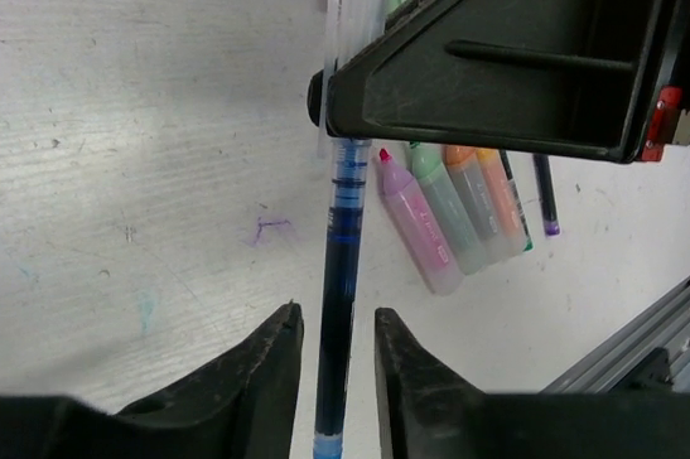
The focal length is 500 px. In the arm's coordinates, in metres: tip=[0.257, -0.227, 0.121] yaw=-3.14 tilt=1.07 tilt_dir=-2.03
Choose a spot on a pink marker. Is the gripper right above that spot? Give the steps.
Pink marker: at (410, 212)
Where the gripper would land: (198, 300)
Offset right in the picture ≈ 0.124 m
Offset up in the picture ≈ 0.050 m
Picture right, in the arm's axes = (cos(yaw), sin(yaw)) = (cos(-3.14), sin(-3.14)) = (-1.000, -0.002)
Picture up, in the arm's axes = (-sin(yaw), cos(yaw)) = (0.002, -1.000)
Move = offset right × picture right + offset up × picture up = 0.124 × (-1.000, -0.002) + 0.050 × (0.002, -1.000) = (-0.124, -0.050) m
New position = tip + move = (0.257, -0.227) + (-0.124, -0.050) = (0.133, -0.277) m
Length of the move = √((-0.124)² + (-0.050)²) = 0.134 m
Lined up (within 0.02 m)? 0.134 ≥ 0.02, so no
